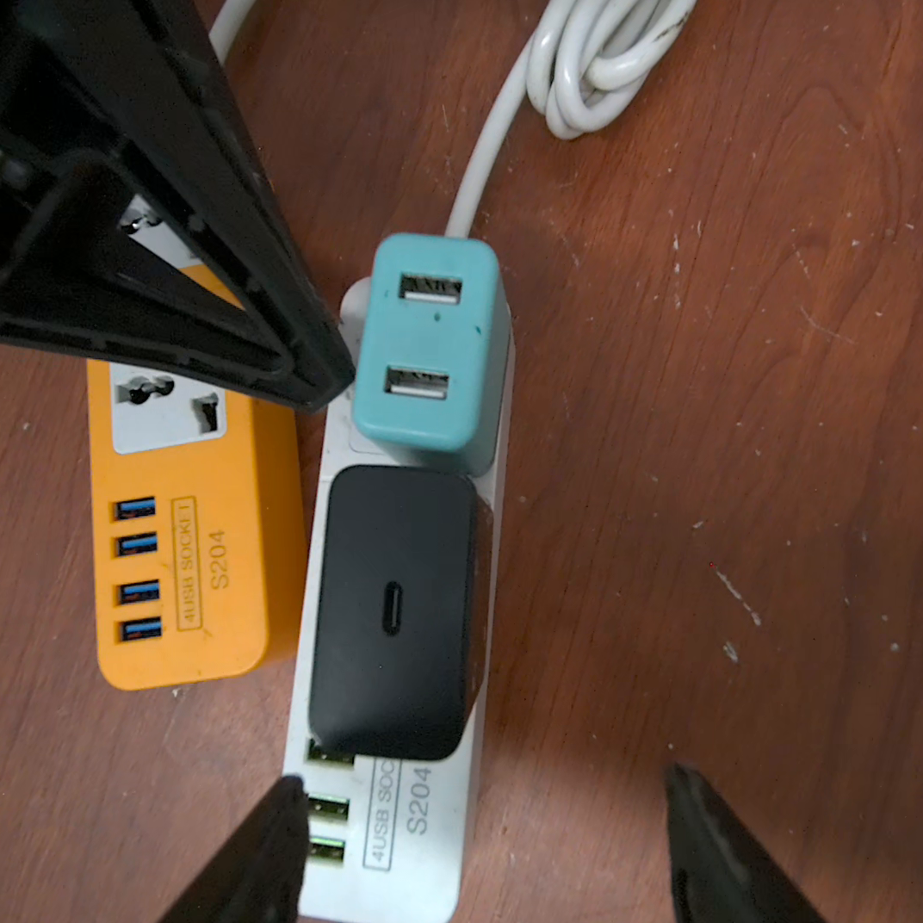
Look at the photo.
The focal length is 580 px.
Question: If the orange USB socket strip at pixel (x=196, y=491) rolls and bumps the teal USB charger at pixel (x=437, y=314), does the teal USB charger at pixel (x=437, y=314) get pushed right or left as the camera sees it?
Answer: right

Question: Shifting the gripper to the camera's right: is that moving closer to the orange USB socket strip at pixel (x=196, y=491)?
Answer: no

